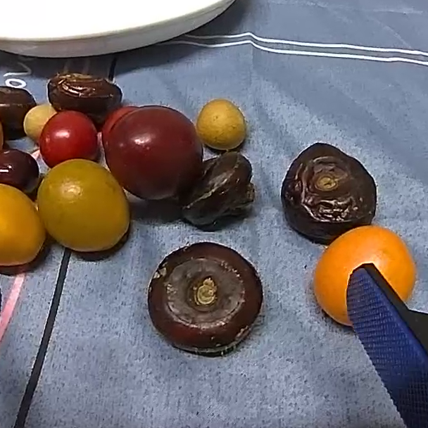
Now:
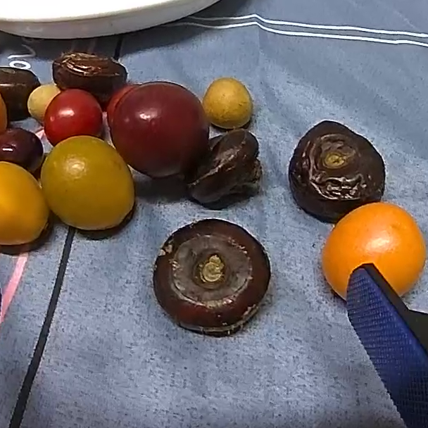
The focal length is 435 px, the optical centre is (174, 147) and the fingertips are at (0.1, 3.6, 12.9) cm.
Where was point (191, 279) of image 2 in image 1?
[185, 302]
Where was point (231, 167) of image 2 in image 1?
[224, 191]
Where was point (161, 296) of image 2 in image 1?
[156, 318]
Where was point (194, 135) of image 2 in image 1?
[188, 159]
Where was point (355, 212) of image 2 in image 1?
[347, 234]
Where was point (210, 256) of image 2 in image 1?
[204, 279]
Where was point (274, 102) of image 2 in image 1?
[268, 122]
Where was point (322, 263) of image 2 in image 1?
[313, 284]
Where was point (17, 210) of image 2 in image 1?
[13, 232]
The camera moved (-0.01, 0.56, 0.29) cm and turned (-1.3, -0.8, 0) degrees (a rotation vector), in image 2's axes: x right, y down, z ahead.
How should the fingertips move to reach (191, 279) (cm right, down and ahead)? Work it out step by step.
Same point in image 1: (185, 302)
Lens distortion: too large to triangulate
Estimated depth ≈ 14.6 cm
Right of the camera ≈ 0.6 cm
Down from the camera ≈ 4.6 cm
Offset = (right, down, depth) - fingertips = (0.6, 4.6, 14.6) - (0.1, 3.6, 12.9) = (0.5, 1.0, 1.7) cm
Would closing now pinch that exact spot? maybe
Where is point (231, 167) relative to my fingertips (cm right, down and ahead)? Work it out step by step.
Same point in image 1: (224, 191)
Lens distortion: small
Corrected for the turn = (224, 191) rotated by (1.3, 0.8, 0) degrees = (230, 181)
Shift in y = 181 - 167 = 14 px
Pixels from centre = 181 - 147 = 34 px
Depth = (focal length × move down - pixels from centre × move ahead) / shift = (435 × 0.56 - 34 × 0.29) / 14 = (243.6 - 9.86) / 14 = 233.74 / 14 = 16.7 cm
Right of the camera = (x - centre x) × depth / focal length = (231 - 174) × 16.7 / 435 = 2.2 cm
Down from the camera = (y - centre y) × depth / focal length = (167 - 147) × 16.7 / 435 = 0.8 cm
Offset = (right, down, depth) - fingertips = (2.2, 0.8, 16.7) - (0.1, 3.6, 12.9) = (2.1, -2.8, 3.8) cm
Would closing now pinch that exact spot? no
